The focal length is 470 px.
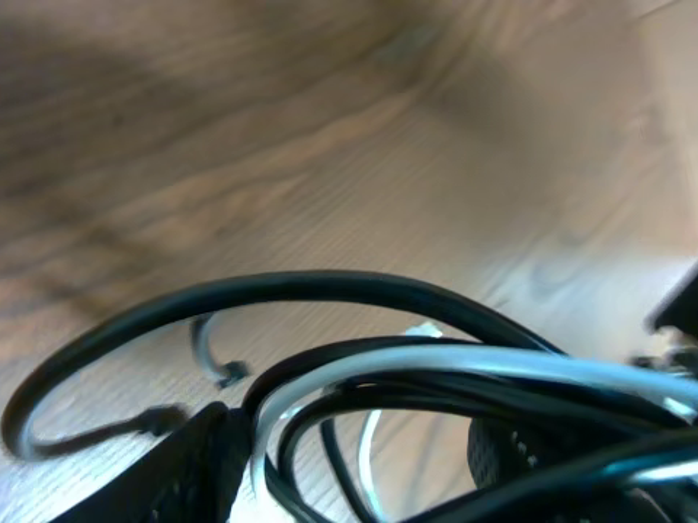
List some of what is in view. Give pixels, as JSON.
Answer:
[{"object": "cables", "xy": [374, 392]}]

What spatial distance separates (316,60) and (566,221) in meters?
0.317

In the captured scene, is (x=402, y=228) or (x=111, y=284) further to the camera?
(x=402, y=228)

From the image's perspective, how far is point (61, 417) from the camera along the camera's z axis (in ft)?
0.651

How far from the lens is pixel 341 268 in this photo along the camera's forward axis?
296mm

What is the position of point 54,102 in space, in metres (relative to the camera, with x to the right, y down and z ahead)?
(-0.129, -0.070, 0.208)

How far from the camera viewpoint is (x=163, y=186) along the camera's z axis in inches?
9.19

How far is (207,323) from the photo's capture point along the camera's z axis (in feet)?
0.779

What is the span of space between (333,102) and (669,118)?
0.650m

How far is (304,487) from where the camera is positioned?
265mm

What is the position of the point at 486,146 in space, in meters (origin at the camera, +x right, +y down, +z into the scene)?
(0.119, -0.100, 0.405)

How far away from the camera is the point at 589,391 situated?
0.078 meters

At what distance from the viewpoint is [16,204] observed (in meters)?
0.196

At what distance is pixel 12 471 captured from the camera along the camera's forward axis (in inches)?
7.35

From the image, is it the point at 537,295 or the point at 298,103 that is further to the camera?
the point at 537,295

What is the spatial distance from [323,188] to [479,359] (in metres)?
0.225

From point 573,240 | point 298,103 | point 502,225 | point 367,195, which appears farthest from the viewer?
point 573,240

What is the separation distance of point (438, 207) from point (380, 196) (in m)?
0.059
